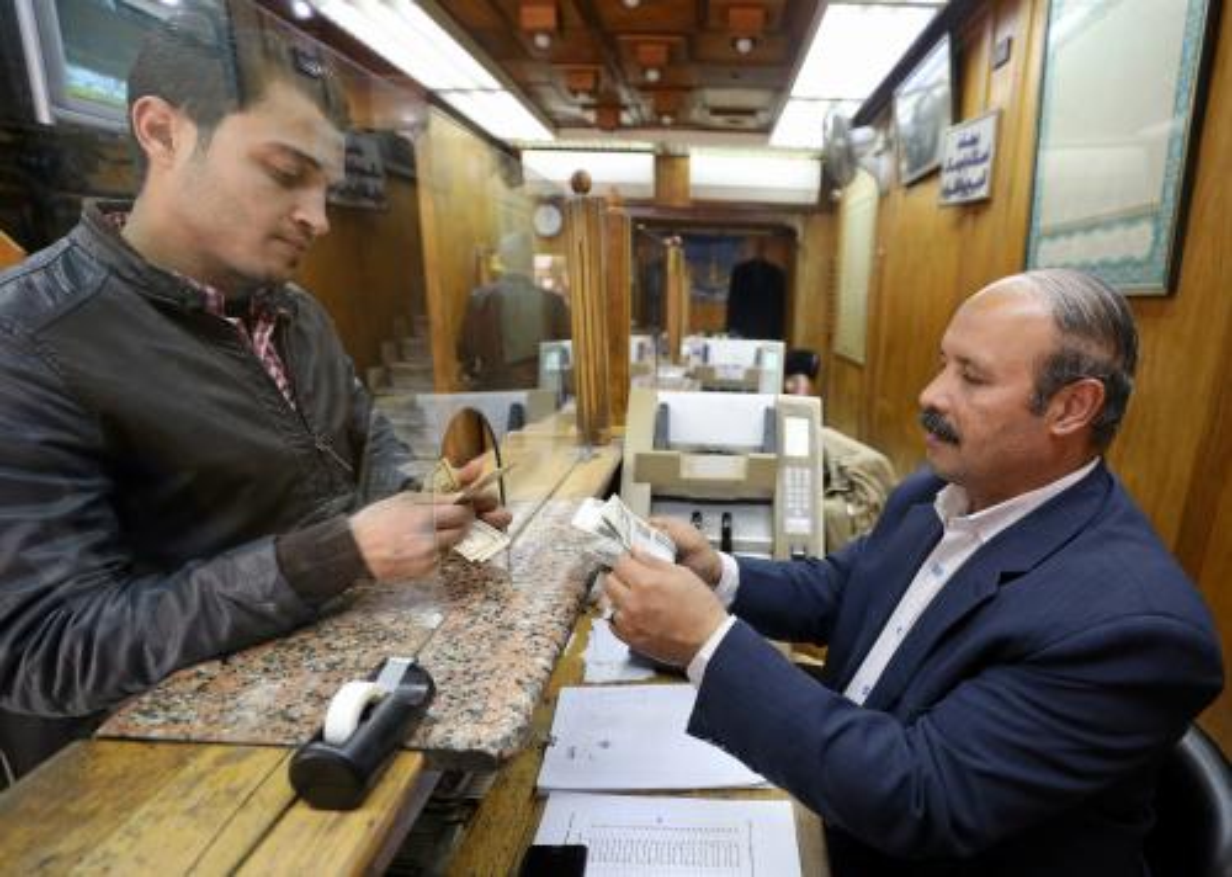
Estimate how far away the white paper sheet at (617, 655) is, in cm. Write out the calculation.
Opposite edges: (583, 673), (655, 673)
True span: about 13.5 cm
Span in pixels = 655 - 583 = 72 px
Focal length: about 620 px
Depth = focal length * true span / span in pixels = 620 * 13.5 / 72 = 116.2 cm
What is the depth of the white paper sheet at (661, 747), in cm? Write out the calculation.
Opposite edges: (537, 785), (766, 780)
True span: about 34.5 cm
Span in pixels = sqrt((766 - 537)^2 + (785 - 780)^2) = 229 px
Depth = focal length * true span / span in pixels = 620 * 34.5 / 229 = 93.4 cm
